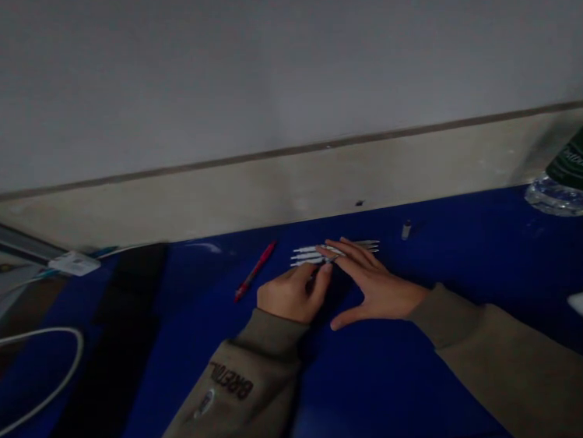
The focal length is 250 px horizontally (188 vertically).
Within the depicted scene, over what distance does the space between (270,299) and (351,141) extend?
297 mm

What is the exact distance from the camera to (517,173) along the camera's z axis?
0.426m

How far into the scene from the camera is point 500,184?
444 millimetres

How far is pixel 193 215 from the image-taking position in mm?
491

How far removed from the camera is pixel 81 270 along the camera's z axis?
52.7 cm

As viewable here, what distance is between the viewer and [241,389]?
260 mm

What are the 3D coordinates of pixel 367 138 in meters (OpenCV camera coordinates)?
(0.108, -0.151, 0.345)

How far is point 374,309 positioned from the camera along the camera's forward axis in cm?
29.3

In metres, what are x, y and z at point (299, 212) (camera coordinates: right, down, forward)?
(0.018, -0.016, 0.484)

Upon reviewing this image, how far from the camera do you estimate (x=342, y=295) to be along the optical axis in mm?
317

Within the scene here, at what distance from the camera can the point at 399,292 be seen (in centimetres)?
28.9

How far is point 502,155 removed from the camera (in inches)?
15.36

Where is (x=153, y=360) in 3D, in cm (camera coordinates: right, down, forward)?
(-17.7, 24.6, 37.1)

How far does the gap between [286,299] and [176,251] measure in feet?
1.007

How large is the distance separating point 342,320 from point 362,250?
121mm
